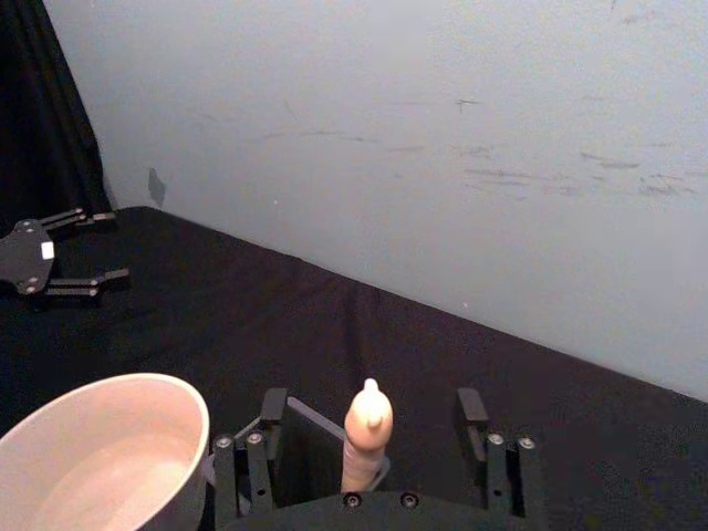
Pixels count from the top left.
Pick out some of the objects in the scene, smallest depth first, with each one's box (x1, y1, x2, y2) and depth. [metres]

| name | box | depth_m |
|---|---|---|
| beige plastic toy | [341, 378, 393, 492] | 0.150 |
| white bowl | [0, 374, 209, 531] | 0.310 |
| black curtain | [0, 0, 111, 237] | 0.853 |

